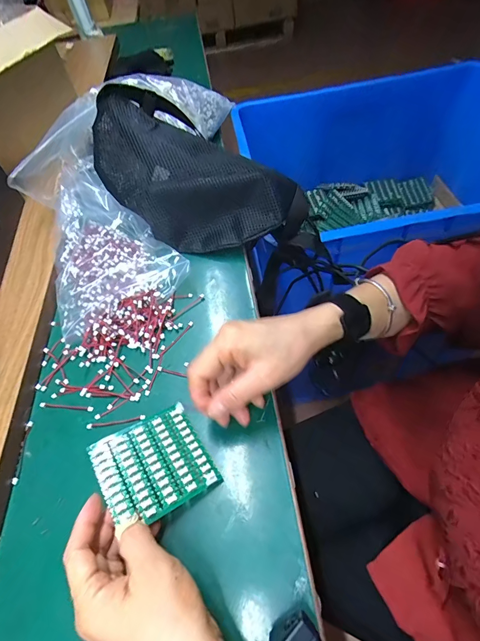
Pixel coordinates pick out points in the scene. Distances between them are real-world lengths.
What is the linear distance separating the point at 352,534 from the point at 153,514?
26.6 centimetres

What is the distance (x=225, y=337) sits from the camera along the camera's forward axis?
0.273 m

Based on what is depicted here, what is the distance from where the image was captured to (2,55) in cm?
45.2

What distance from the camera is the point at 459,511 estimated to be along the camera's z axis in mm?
267

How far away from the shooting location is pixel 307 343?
28.1cm

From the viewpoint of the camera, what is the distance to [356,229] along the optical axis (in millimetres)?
521

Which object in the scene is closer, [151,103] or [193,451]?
[193,451]

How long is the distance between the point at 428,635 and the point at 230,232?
47.2cm

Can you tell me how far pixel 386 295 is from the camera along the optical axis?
0.324 meters

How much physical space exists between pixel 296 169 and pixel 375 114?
349 millimetres

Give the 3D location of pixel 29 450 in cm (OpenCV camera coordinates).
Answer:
(-20.4, 12.6, 33.4)

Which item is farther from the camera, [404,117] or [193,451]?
[404,117]

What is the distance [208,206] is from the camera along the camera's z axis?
0.439m

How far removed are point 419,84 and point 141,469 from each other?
36.24 inches

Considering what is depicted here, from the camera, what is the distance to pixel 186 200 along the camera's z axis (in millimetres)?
445

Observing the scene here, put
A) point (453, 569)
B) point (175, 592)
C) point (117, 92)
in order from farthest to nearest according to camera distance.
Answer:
point (117, 92), point (453, 569), point (175, 592)

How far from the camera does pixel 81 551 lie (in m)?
0.235

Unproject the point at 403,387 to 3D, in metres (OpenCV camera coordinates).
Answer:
(0.213, 0.087, 0.449)

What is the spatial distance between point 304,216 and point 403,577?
41.8 cm

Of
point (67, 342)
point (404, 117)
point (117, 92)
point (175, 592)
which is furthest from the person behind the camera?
point (404, 117)

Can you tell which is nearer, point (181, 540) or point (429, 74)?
point (181, 540)

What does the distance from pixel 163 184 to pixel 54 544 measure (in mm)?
401

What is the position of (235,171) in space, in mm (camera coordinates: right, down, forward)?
(-5, -184, 428)
